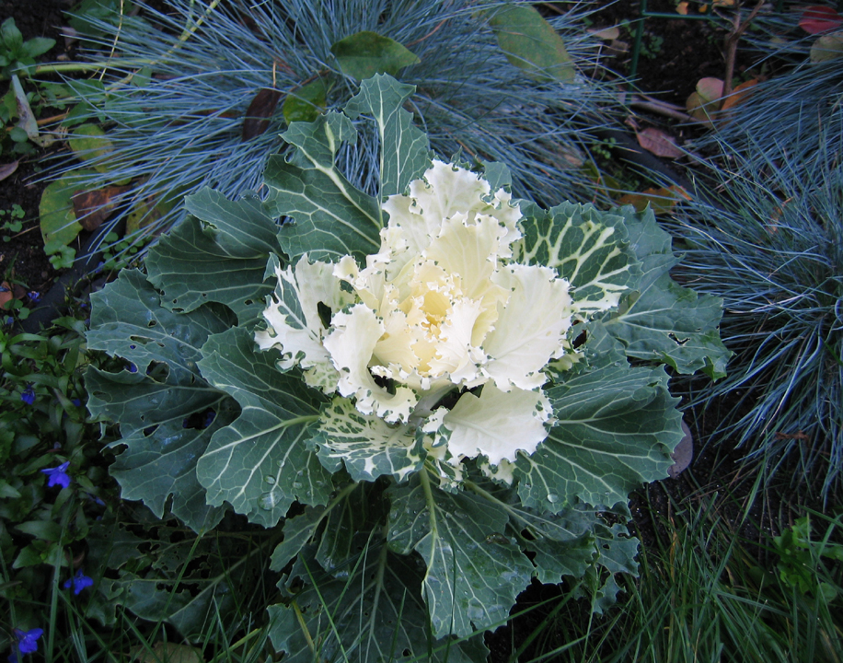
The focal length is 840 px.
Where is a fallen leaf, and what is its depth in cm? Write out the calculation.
Pixel: (371, 55)
Edge pixels: (330, 51), (418, 58)
Span in the image = sqrt((418 - 330)**2 + (58 - 51)**2) = 88 px
Real span ~ 5.4 cm
Depth = focal length * real span / span in the image = 840 * 5.4 / 88 = 51.5 cm
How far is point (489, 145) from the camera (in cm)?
59.0
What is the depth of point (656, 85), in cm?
69.6
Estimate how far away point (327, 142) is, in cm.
39.3
